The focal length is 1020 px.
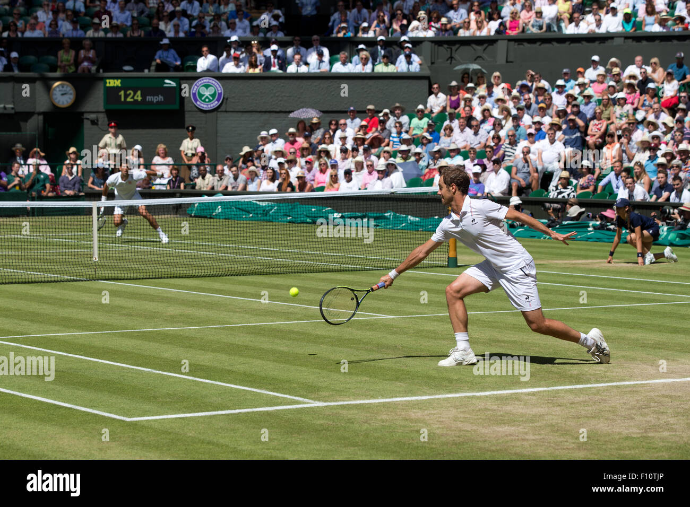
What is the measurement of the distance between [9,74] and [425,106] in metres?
15.4

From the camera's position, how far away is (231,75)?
121 ft

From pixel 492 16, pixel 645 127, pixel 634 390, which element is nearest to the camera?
pixel 634 390

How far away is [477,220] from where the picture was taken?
9984 mm

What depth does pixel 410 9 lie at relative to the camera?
1426 inches

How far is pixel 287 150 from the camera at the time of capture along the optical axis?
111 feet

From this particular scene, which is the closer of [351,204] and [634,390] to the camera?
[634,390]

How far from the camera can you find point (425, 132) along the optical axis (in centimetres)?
3145

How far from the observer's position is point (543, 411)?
8.49 meters

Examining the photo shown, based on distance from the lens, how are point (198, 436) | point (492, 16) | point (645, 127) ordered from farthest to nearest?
point (492, 16) > point (645, 127) > point (198, 436)

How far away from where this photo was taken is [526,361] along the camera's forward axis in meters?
10.6

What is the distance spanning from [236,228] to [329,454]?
22586 millimetres

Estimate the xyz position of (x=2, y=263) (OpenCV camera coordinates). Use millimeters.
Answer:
(-6847, 207, 20438)

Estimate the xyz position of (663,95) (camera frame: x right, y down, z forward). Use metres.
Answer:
(8.70, -4.32, 27.97)

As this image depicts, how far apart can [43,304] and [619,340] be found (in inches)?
316

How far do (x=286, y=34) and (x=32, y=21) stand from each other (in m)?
9.47

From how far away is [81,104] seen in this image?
38031 millimetres

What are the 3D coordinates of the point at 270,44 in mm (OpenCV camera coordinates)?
(-2640, -7448, 36469)

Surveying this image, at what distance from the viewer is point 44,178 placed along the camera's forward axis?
115ft

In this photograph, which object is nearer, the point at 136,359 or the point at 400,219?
the point at 136,359

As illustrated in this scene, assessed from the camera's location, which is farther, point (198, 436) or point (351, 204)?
point (351, 204)

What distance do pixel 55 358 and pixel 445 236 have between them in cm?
426

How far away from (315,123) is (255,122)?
3.39 metres
